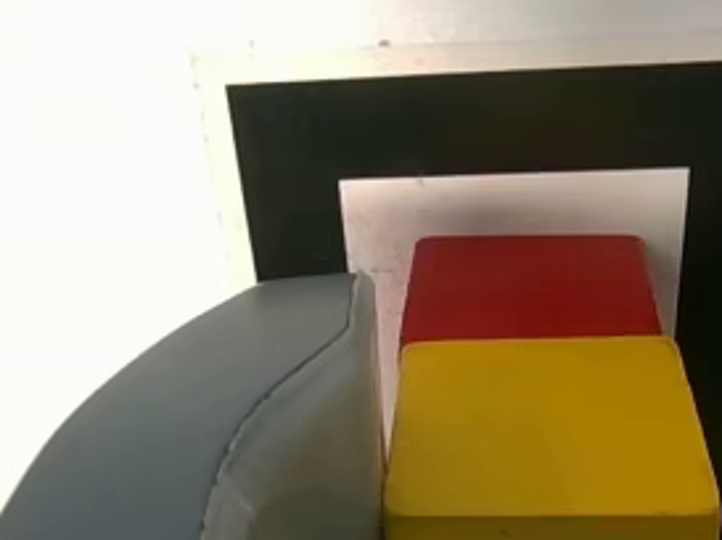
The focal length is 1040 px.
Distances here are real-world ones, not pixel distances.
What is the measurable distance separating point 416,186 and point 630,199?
0.124 ft

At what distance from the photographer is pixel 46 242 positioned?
203mm

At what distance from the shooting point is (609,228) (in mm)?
187

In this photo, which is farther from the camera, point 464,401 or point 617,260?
point 617,260

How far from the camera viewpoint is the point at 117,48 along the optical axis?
183mm

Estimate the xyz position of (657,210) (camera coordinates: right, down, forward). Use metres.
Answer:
(0.052, -0.010, 0.185)

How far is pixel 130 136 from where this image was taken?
0.624 feet

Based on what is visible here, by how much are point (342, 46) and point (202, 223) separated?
0.143 ft

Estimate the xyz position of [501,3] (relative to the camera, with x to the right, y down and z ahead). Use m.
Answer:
(0.023, -0.042, 0.172)

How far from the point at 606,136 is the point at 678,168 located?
0.01 metres

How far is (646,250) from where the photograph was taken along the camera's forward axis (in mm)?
188

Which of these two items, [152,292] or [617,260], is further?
[152,292]

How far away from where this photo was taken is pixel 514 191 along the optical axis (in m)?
0.19

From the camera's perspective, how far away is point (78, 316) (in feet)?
0.69

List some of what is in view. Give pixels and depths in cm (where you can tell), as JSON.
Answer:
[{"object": "yellow cube", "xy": [554, 512]}, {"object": "red cube", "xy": [530, 287], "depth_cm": 17.0}]

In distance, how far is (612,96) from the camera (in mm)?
176

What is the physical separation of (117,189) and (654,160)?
97mm
